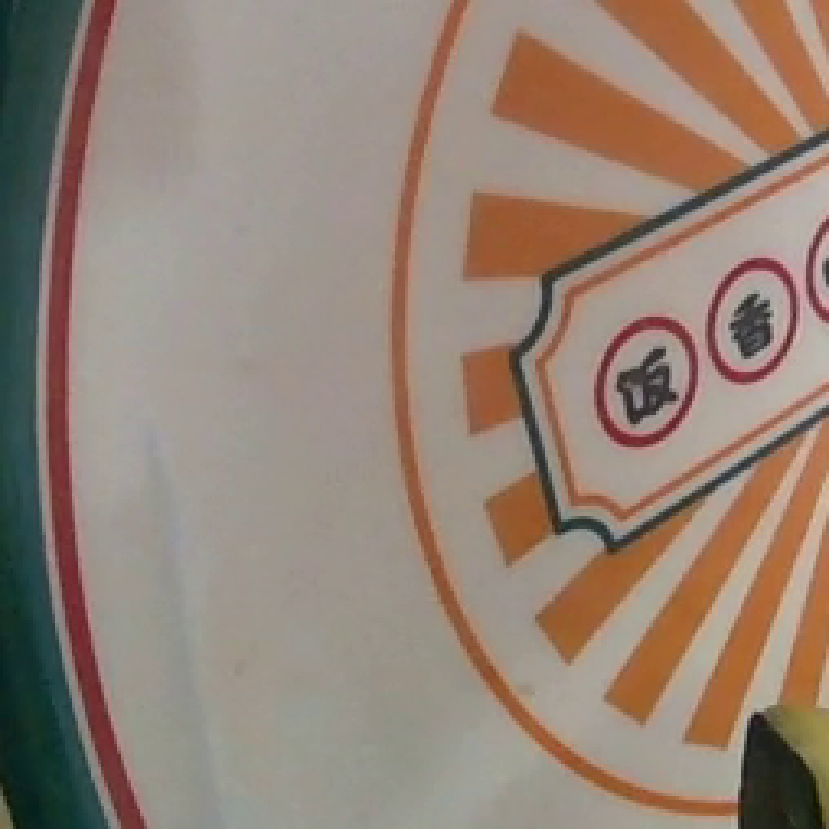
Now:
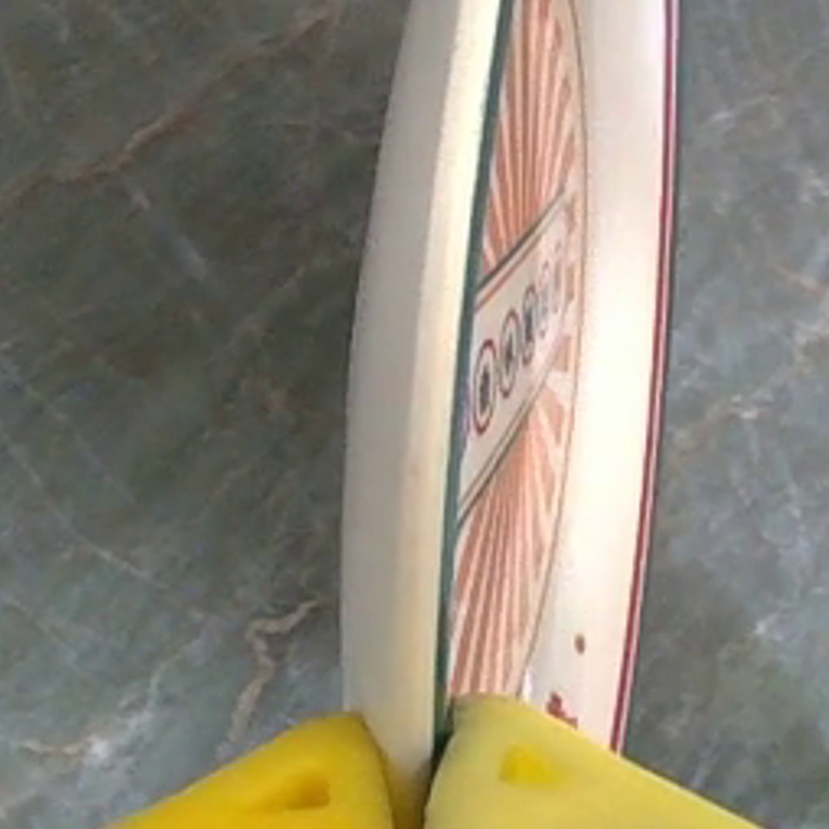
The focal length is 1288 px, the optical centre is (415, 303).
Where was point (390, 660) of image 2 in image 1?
moved
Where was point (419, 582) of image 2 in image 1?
moved
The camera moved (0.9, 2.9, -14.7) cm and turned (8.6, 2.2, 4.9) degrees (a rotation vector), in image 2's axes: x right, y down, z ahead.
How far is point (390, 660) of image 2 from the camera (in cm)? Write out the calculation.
Match in image 1: it moved, so can't triangulate
Depth by eye ≈ 8.3 cm
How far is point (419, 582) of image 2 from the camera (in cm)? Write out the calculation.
Match in image 1: it moved, so can't triangulate
Depth by eye ≈ 8.4 cm
